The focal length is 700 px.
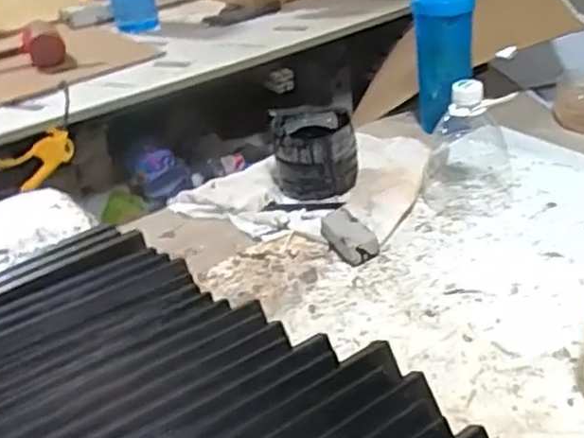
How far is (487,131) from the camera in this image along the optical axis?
38.06 inches

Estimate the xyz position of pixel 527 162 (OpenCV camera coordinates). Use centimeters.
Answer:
(30.8, -7.4, 89.2)

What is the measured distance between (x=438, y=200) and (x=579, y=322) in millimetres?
258

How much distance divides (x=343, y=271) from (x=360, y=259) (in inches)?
0.91

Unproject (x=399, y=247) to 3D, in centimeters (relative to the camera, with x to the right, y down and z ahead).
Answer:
(12.1, 3.1, 77.8)

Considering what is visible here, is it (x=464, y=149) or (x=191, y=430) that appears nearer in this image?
(x=191, y=430)

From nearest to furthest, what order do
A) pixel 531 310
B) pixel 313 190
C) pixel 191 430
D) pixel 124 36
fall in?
pixel 191 430
pixel 531 310
pixel 313 190
pixel 124 36

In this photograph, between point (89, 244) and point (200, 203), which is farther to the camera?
point (200, 203)

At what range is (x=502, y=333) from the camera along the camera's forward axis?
0.637m

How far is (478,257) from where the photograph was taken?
745 millimetres

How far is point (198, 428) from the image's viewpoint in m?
0.476

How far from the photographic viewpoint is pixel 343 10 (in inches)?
70.95

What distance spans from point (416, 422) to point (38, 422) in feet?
0.831

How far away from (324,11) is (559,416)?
4.647ft

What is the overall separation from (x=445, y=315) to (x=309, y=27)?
1221mm

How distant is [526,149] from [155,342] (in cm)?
58.8

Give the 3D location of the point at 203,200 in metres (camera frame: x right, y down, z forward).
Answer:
(-0.112, -0.025, 0.920)

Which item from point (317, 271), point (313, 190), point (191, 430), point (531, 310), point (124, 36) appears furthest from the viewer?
point (124, 36)

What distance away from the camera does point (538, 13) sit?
944mm

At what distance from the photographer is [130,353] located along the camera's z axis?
1.823 ft

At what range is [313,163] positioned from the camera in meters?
0.862

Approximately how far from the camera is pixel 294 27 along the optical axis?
1.765m
